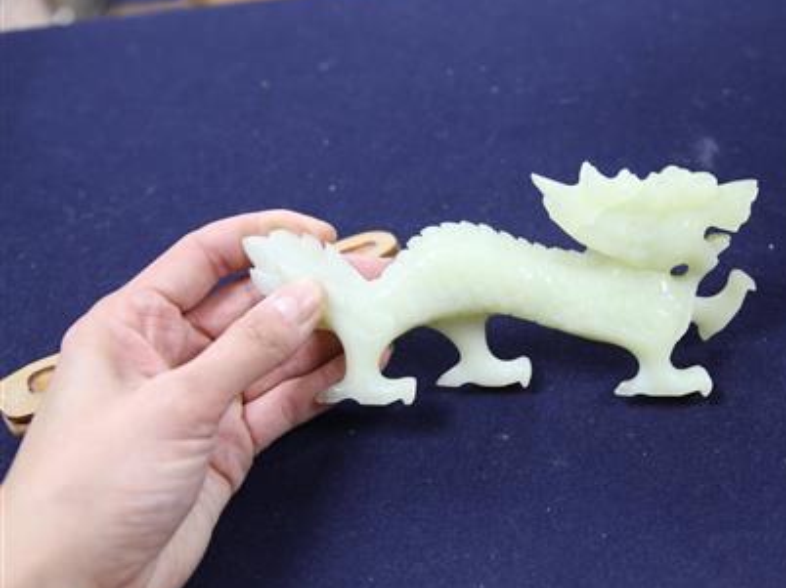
Give me a length estimate for the pale green jade figurine. (Unit: mm)
155

